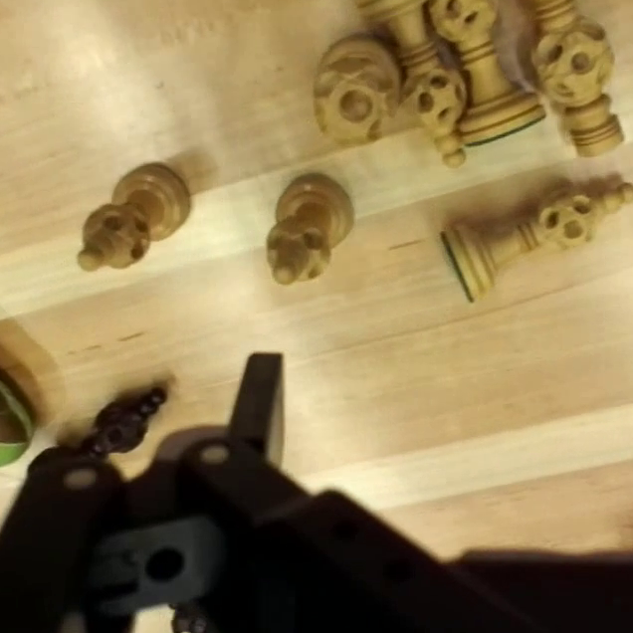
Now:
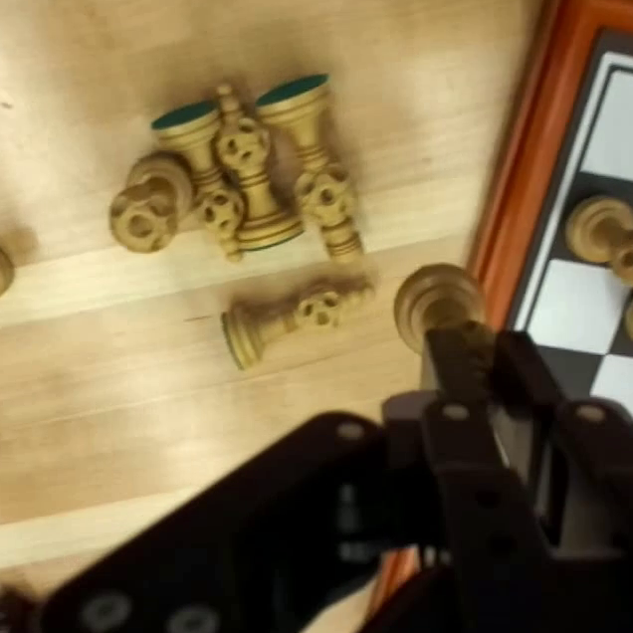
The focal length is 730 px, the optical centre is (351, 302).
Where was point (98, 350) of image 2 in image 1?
[286, 291]
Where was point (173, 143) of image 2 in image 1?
[377, 9]
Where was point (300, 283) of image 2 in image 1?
[533, 190]
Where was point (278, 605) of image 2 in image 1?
on the gripper
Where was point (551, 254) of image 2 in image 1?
out of view
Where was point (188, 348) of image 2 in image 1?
[392, 283]
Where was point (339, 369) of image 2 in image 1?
[580, 301]
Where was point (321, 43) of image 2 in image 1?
out of view
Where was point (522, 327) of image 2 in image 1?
out of view
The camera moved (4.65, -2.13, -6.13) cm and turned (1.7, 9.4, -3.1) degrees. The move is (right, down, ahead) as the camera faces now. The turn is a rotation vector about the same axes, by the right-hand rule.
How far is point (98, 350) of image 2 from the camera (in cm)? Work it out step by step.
In image 1: (286, 291)
Lens distortion: small
With the camera's turn undone = (286, 291) rotated by (-1.7, -9.4, 3.1) degrees = (163, 306)
Parallax in x = 163 − 98 = 65 px
Pixels from centre = 163 − 351 = -188 px
Depth = (focal length × move right − pixels from centre × move ahead) ÷ parallax = (730 × 4.65 − (-188) × (-6.13)) ÷ 65 = (3394.5 − 1152.44) ÷ 65 = 2242.06 ÷ 65 = 34.5 cm
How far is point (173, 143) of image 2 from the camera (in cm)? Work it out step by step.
In image 1: (377, 9)
Lens distortion: small
With the camera's turn undone = (377, 9) rotated by (-1.7, -9.4, 3.1) degrees = (272, 31)
Parallax in y = 31 − 143 = -112 px
Pixels from centre = 31 − 302 = -271 px
Depth = (focal length × move down − pixels from centre × move ahead) ÷ parallax = (730 × (-2.13) − (-271) × (-6.13)) ÷ (-112) = (-1554.9 − 1661.23) ÷ (-112) = -3216.13 ÷ (-112) = 28.7 cm
